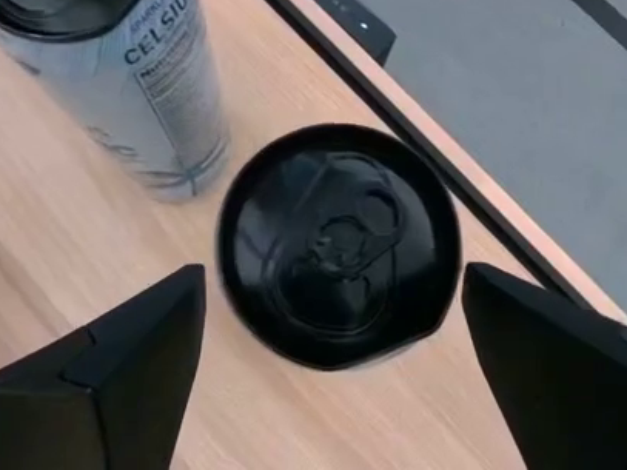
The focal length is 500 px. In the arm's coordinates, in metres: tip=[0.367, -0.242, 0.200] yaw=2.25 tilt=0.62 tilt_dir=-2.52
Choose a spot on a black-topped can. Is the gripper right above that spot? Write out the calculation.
Black-topped can: pixel (338, 248)
Where the gripper would land: (343, 280)
Offset right in the picture ≈ -0.001 m
Offset up in the picture ≈ 0.006 m
Picture right, in the arm's axes = (cos(yaw), sin(yaw)) = (cos(2.25), sin(2.25)) = (-0.628, 0.778)
Picture up, in the arm's axes = (-sin(yaw), cos(yaw)) = (-0.778, -0.628)
Move = offset right · picture right + offset up · picture up = -0.001 · (-0.628, 0.778) + 0.006 · (-0.778, -0.628) = (-0.004, -0.005) m
Target = tip + move = (0.367, -0.242) + (-0.004, -0.005) = (0.363, -0.247) m
Distance to move = √((-0.004)² + (-0.005)²) = 0.006 m
Lined up (within 0.02 m)? 0.006 < 0.02, so yes
